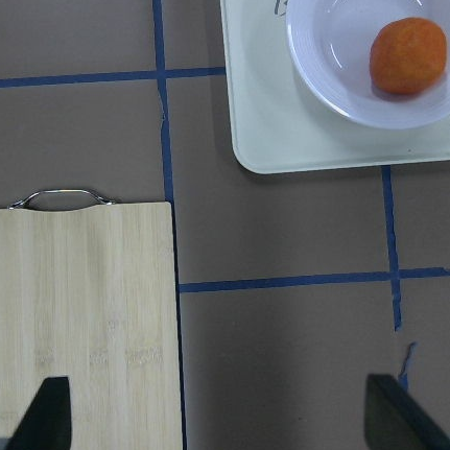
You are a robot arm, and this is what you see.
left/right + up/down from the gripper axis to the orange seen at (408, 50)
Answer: The sideways and vertical offset from the gripper's axis to the orange seen at (408, 50) is 21.2 centimetres to the right and 18.1 centimetres up.
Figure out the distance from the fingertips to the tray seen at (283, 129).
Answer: Right now, the tray seen at (283, 129) is 41.7 centimetres from the gripper tips.
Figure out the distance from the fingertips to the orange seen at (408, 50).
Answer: Right now, the orange seen at (408, 50) is 43.6 centimetres from the gripper tips.
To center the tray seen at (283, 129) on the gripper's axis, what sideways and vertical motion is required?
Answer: The sideways and vertical offset from the gripper's axis to the tray seen at (283, 129) is 10.3 centimetres to the right and 10.8 centimetres up.
